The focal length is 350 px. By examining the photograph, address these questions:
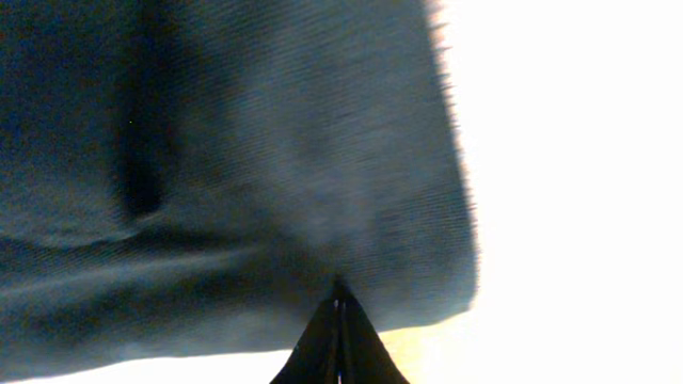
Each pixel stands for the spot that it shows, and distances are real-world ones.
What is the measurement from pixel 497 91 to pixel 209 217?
0.243ft

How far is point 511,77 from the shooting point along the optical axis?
7.1cm

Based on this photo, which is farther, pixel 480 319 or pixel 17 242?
pixel 480 319

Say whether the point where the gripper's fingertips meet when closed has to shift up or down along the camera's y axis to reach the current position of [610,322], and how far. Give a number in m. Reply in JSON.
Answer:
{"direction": "down", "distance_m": 0.018}

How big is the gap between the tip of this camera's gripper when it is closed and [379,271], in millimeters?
17

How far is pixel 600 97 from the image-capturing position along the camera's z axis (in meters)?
0.074

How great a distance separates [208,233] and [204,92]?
4.0cm

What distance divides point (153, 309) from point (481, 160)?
0.107 metres

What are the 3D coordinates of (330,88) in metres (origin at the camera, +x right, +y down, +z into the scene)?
(-0.002, -0.020, 0.067)

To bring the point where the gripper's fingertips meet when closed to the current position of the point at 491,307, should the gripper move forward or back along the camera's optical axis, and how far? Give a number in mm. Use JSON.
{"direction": "forward", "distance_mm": 33}

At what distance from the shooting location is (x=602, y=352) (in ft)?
0.510

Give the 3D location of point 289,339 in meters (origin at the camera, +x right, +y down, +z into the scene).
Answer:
(-0.016, 0.048, 0.112)

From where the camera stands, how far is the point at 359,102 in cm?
6.9

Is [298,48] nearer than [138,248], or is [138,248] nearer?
[298,48]

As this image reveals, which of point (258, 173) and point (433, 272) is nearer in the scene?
point (258, 173)

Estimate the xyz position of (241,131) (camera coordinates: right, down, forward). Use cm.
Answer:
(-2.0, -1.3, 7.3)

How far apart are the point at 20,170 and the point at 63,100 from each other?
0.021 metres

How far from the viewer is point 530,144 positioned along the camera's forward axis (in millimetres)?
82

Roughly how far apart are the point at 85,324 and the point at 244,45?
0.363 ft

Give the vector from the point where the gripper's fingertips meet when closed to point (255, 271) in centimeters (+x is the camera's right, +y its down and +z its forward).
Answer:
(-2.4, -1.1, 0.8)

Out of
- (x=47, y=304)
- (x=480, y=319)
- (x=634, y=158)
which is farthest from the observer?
(x=480, y=319)

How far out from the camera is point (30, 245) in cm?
9.1

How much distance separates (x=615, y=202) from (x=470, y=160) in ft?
0.154

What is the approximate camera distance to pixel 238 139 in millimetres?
75

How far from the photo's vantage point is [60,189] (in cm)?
7.7

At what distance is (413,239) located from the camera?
9.4 centimetres

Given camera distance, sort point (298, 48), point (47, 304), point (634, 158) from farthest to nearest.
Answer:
point (47, 304)
point (634, 158)
point (298, 48)
